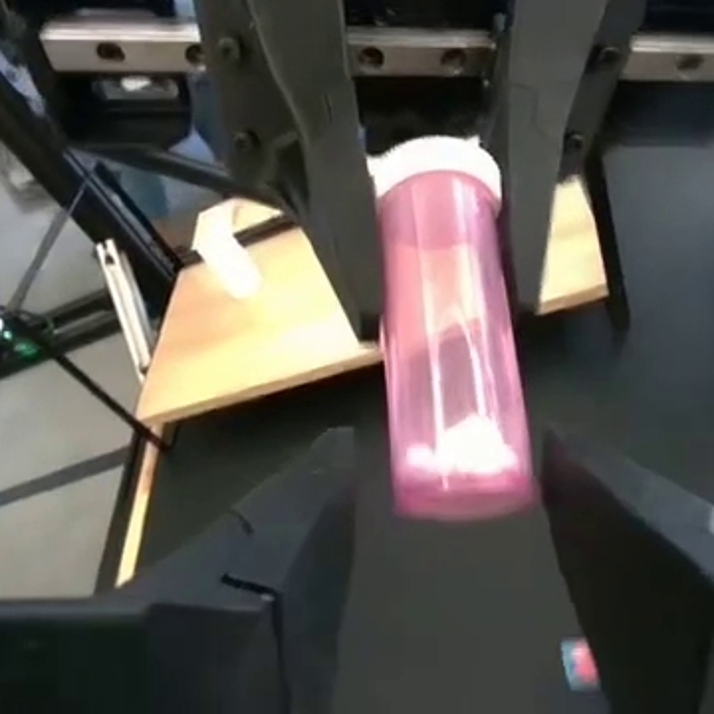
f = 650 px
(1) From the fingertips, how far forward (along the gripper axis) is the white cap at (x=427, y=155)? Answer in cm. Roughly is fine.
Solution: 3 cm
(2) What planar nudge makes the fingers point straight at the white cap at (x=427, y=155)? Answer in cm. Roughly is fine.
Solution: 1 cm left, then 5 cm up
